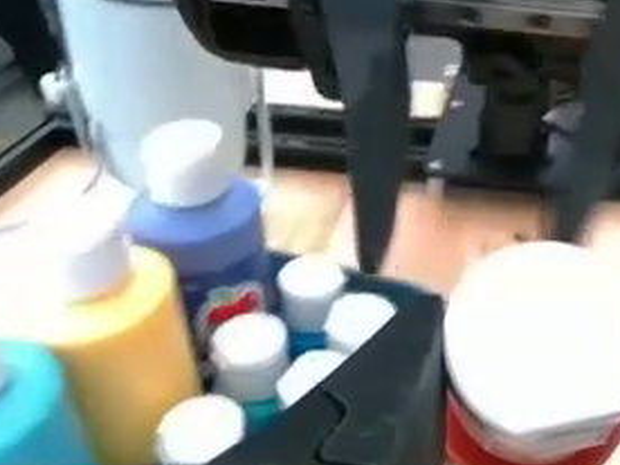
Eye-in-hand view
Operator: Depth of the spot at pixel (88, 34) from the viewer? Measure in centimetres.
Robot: Measured from the camera, the spot at pixel (88, 34) is 40.2 cm away.
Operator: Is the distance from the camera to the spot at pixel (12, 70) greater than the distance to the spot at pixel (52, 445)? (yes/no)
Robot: yes
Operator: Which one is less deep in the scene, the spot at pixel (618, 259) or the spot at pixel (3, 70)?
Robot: The spot at pixel (618, 259) and the spot at pixel (3, 70) differ in depth, and the closer of them is the spot at pixel (618, 259).
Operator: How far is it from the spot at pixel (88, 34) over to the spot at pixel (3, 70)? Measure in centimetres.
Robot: The segment joining the spot at pixel (88, 34) and the spot at pixel (3, 70) has a length of 277.3 cm.
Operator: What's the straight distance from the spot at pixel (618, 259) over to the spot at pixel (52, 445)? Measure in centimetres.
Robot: The Euclidean distance from the spot at pixel (618, 259) to the spot at pixel (52, 445) measures 36.1 cm.
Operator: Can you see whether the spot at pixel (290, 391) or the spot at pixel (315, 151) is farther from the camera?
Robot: Of the spot at pixel (290, 391) and the spot at pixel (315, 151), the more distant from the viewpoint is the spot at pixel (315, 151).
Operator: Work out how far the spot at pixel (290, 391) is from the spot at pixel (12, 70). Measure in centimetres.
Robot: Measured point to point, the spot at pixel (290, 391) and the spot at pixel (12, 70) are 295.8 cm apart.
